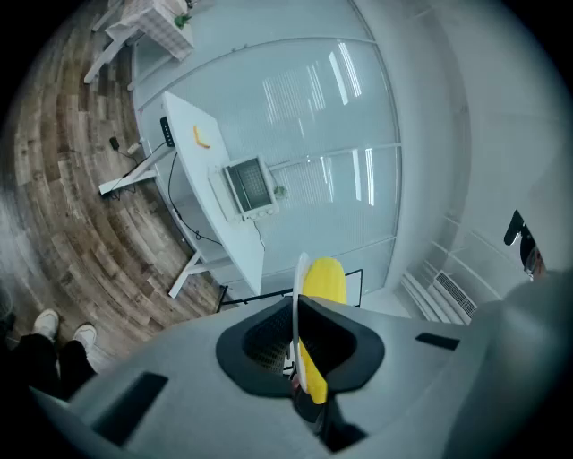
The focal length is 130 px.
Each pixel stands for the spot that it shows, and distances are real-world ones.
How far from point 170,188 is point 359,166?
1.84m

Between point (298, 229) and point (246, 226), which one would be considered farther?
point (298, 229)

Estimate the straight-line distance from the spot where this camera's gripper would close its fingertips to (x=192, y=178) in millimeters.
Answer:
635

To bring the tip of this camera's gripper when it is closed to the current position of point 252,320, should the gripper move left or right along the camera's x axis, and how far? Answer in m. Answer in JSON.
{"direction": "left", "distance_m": 0.029}

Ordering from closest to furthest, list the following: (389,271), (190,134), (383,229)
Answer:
(190,134) < (383,229) < (389,271)

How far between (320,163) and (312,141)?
200 millimetres

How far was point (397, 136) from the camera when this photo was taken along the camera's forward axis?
3.240 ft

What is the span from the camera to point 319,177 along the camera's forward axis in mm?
1153

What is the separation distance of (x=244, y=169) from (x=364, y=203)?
1210mm

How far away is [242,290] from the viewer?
1670mm

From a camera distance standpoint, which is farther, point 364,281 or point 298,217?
point 364,281

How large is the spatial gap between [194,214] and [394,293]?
11.442 feet

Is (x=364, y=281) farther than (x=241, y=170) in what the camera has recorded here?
Yes

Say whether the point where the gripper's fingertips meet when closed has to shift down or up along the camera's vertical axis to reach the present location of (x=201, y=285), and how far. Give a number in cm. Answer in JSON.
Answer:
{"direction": "down", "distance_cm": 56.5}

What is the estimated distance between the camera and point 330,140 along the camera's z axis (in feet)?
3.29

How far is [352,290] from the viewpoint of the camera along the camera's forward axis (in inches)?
56.35

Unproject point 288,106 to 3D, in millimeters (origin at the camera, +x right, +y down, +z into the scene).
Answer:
(-6, -980, 853)

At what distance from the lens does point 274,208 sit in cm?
93.8

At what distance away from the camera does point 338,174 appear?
1.15m

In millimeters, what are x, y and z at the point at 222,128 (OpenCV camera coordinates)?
(-545, -821, 882)

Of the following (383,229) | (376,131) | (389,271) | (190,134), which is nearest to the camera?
(190,134)

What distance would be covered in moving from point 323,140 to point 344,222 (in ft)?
2.75

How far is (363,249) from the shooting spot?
160.4cm

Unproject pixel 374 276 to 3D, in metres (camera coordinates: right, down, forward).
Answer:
(1.372, 0.760, 1.905)

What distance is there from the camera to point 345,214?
1347mm

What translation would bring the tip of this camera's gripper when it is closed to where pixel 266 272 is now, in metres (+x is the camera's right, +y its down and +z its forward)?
(-0.294, 0.486, 1.502)

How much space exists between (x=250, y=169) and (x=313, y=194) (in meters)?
0.60
